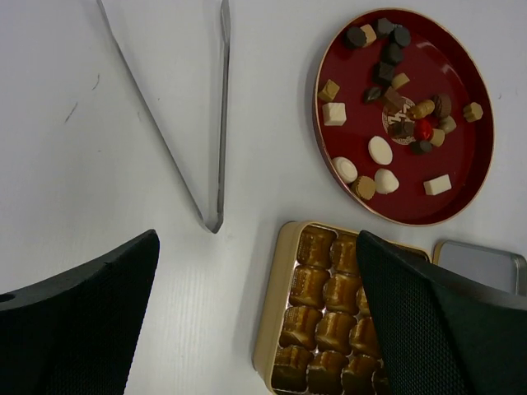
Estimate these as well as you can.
**What's the straight distance from the plate located at (438,66) over to the white block located at (333,111)?**
0.221 m

**Please work out how wide the white block located at (333,111) is.**
0.028 m

**Which is farther away in this picture, the plate located at (438,66) or the white block located at (333,111)?**
the plate

